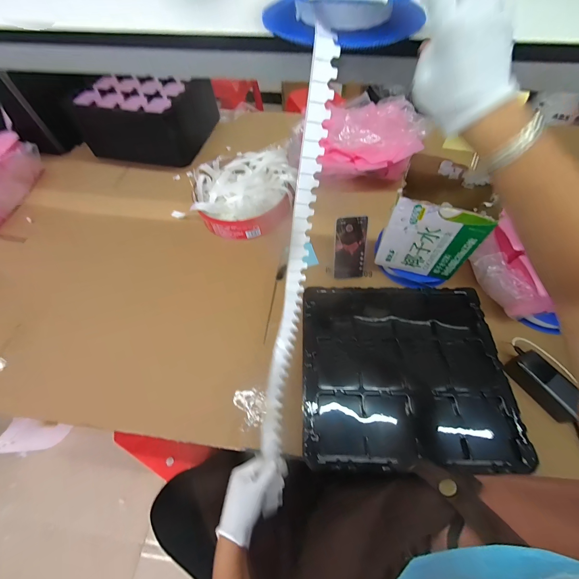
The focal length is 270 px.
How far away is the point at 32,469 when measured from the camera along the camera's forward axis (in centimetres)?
113.5

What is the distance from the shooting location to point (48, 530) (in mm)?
1078

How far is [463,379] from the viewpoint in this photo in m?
0.49

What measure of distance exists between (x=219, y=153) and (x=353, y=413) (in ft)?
3.27

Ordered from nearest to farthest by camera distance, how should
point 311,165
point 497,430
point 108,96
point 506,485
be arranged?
1. point 506,485
2. point 311,165
3. point 497,430
4. point 108,96

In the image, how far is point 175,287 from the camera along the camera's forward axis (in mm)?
741

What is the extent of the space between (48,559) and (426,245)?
172.4 cm

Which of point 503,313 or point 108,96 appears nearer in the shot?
point 503,313

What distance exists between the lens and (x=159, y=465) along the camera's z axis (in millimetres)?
750

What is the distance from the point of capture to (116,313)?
2.174ft

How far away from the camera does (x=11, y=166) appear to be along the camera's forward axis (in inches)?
32.75

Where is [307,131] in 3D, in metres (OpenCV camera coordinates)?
(0.024, -0.198, 0.333)

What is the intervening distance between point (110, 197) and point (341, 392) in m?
1.00

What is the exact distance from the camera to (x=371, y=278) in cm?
70.4

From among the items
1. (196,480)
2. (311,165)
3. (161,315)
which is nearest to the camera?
(311,165)

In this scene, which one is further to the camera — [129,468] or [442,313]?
[129,468]

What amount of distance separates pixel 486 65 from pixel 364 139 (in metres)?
0.65

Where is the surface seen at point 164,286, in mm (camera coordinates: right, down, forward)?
(-335, -8, 728)

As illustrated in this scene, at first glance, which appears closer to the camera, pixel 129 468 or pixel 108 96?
pixel 108 96

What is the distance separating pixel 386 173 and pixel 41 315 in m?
0.97

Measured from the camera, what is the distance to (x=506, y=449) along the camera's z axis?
0.43 m

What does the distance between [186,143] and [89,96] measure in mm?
306

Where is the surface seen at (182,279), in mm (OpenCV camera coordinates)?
(-296, -29, 752)
